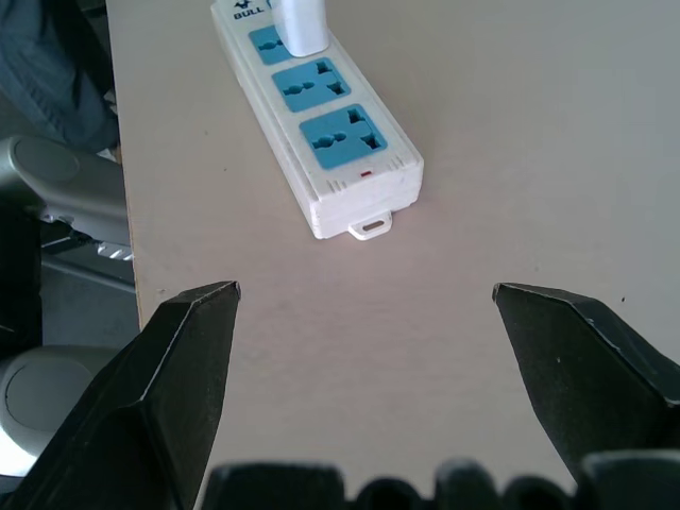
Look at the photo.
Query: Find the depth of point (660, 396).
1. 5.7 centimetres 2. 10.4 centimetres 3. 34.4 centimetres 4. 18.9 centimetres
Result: 1. 5.7 centimetres
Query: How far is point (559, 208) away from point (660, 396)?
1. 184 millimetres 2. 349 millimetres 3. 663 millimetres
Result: 1. 184 millimetres
